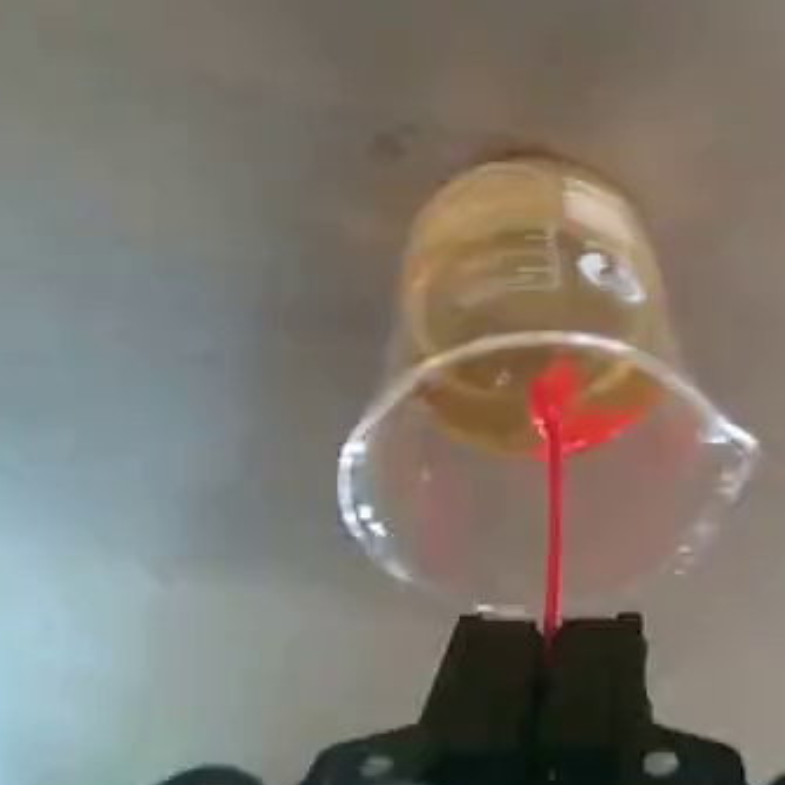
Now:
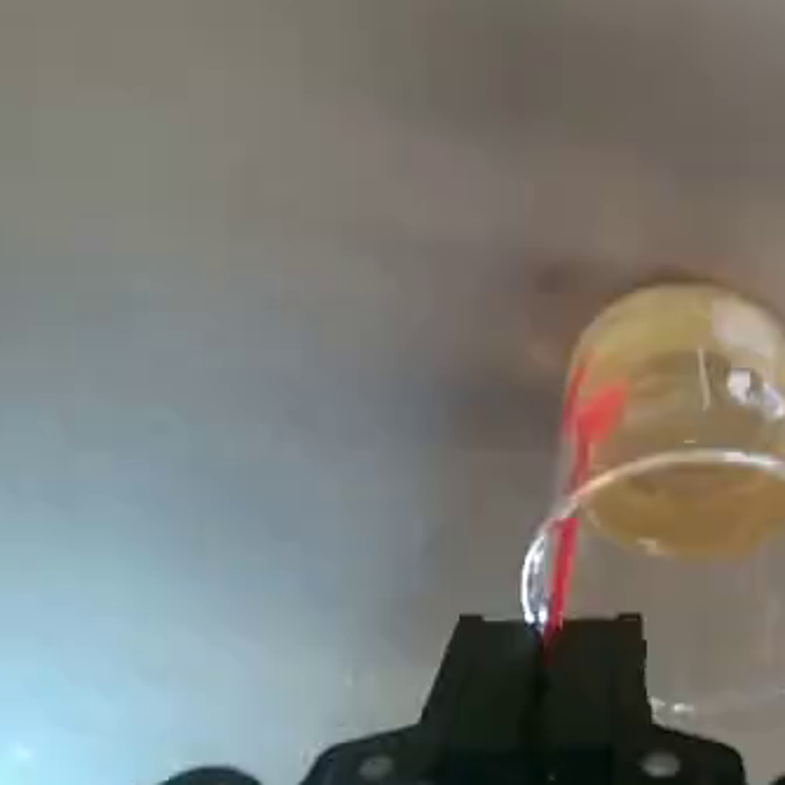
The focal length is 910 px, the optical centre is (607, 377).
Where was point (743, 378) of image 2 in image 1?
[597, 260]
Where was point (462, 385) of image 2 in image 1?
[284, 263]
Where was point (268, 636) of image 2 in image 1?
[60, 542]
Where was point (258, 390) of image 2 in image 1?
[40, 256]
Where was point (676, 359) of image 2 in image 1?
[523, 236]
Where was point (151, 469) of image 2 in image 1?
out of view
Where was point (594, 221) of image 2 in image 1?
[436, 80]
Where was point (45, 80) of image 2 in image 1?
out of view
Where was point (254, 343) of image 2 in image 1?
[32, 199]
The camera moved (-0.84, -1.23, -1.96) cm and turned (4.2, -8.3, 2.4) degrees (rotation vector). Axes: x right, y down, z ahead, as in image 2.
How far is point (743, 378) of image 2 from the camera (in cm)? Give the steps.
In image 1: (597, 260)
Lens distortion: small
Corrected for the turn = (597, 260) rotated by (-4.2, 8.3, -2.4) degrees = (726, 324)
Parallax in y = 324 - 378 = -54 px
Pixels from centre = 324 - 377 = -53 px
Depth = (focal length * move down - pixels from centre * move ahead) / parallax = (910 * (-1.23) - (-53) * (-1.96)) / (-54) = (-1119.3 - 103.88) / (-54) = -1223.18 / (-54) = 22.7 cm
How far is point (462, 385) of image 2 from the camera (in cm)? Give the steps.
In image 1: (284, 263)
Lens distortion: small
Corrected for the turn = (284, 263) rotated by (-4.2, 8.3, -2.4) degrees = (425, 344)
Parallax in y = 344 - 385 = -41 px
Pixels from centre = 344 - 377 = -33 px
Depth = (focal length * move down - pixels from centre * move ahead) / parallax = (910 * (-1.23) - (-33) * (-1.96)) / (-41) = (-1119.3 - 64.68) / (-41) = -1183.98 / (-41) = 28.9 cm
